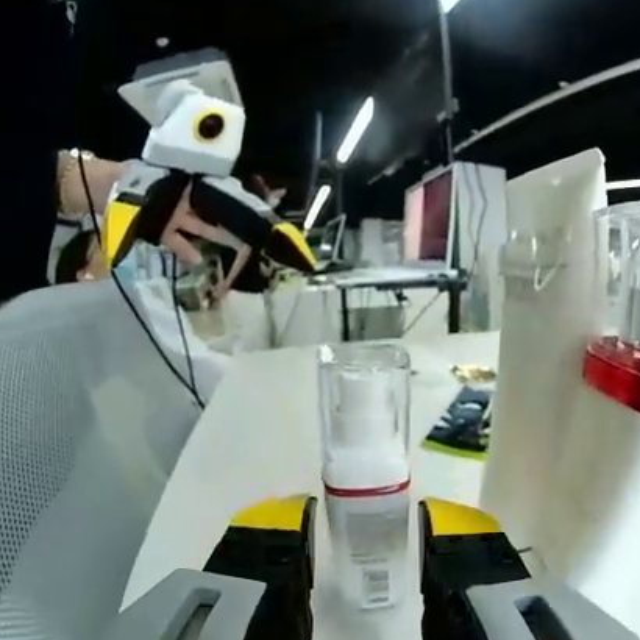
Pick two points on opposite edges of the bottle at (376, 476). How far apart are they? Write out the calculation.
Actual span ≈ 2.8 cm
Edges: (321, 477), (409, 476)
Span in pixels = √((409 - 321)² + (477 - 476)²) = 88 px
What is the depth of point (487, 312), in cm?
423.6
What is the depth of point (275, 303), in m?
1.895
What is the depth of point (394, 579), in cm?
10.1
